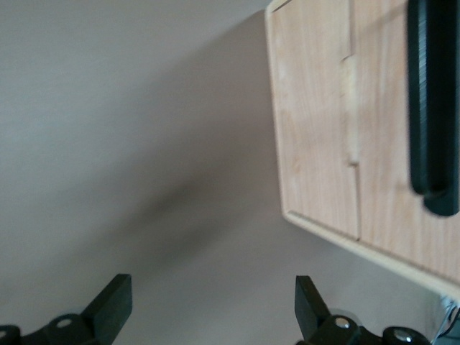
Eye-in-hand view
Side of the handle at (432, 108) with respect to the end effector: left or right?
right
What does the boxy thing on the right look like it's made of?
Light-colored wood or plywood
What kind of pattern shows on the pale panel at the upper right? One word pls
Woodgrain
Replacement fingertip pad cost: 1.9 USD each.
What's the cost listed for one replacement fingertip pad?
It's listed at 1.9 USD each.
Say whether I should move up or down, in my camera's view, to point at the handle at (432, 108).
up
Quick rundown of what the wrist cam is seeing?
A light wooden box-like object with a dark, rounded handle sits at the upper right, against a plain grayish surface with a soft shadow on it. Two black gripper fingers poke in along the bottom edge, and there's a bit of wiring at the lower right.
